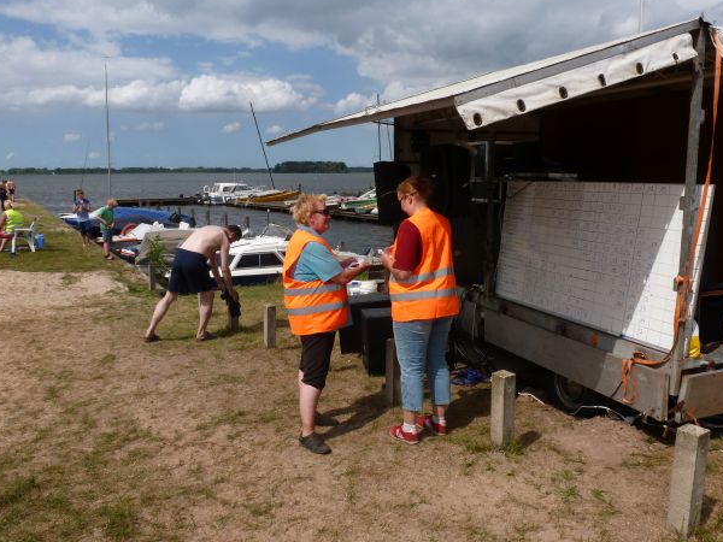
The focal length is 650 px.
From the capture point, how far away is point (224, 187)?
60.1 meters

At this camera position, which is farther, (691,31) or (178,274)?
(178,274)

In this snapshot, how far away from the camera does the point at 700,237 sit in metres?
4.22

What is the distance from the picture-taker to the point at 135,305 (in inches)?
404

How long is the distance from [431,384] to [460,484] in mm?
821

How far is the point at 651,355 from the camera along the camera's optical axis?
4.44 m

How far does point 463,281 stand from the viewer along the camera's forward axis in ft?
22.7

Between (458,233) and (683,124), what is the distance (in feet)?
7.79

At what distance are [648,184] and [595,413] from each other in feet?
6.06

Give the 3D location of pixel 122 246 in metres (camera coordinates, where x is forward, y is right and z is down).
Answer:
(22.02, -8.09, -0.83)

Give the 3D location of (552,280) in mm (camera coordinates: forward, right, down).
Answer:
(5461, 1586, 75)

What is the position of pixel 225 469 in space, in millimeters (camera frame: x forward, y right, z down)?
(4441, -923, 1350)

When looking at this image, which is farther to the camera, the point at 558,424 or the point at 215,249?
the point at 215,249

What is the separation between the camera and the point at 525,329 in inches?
221

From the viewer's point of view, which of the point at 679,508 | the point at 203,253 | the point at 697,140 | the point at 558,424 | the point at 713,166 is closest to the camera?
the point at 679,508

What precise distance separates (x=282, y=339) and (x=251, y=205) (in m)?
48.8

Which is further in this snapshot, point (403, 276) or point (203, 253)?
point (203, 253)

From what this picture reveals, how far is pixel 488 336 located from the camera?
6170 millimetres

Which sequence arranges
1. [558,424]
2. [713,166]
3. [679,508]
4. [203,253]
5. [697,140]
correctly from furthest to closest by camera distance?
[203,253] > [713,166] > [558,424] > [697,140] > [679,508]

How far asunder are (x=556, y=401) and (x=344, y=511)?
2.46m

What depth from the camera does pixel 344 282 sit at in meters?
4.44

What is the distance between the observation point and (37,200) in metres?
76.5

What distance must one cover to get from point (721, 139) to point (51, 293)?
996 centimetres
